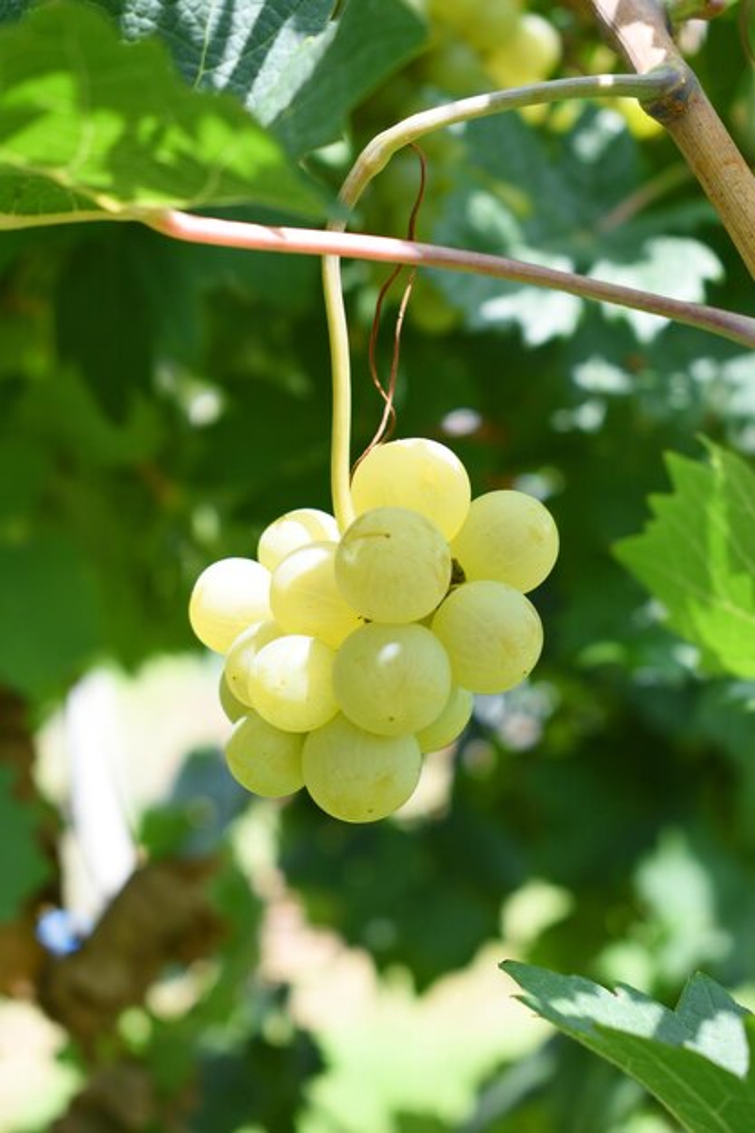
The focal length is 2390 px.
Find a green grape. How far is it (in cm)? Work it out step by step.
Pixel: (359, 770)
Edges: (303, 761), (417, 780)
Apparent size = sqrt((417 - 303)**2 + (780 - 761)**2) = 116 px
True size ~ 2.0 cm
Depth = focal length * true size / apparent size = 2390 * 2.0 / 116 = 41.2 cm
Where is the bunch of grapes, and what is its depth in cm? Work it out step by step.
Pixel: (375, 630)
Edges: (238, 779), (502, 493)
Apparent size = sqrt((502 - 238)**2 + (779 - 493)**2) = 389 px
True size ~ 6.7 cm
Depth = focal length * true size / apparent size = 2390 * 6.7 / 389 = 41.2 cm
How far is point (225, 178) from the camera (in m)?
0.372
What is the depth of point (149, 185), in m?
0.386
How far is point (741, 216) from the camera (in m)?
0.419
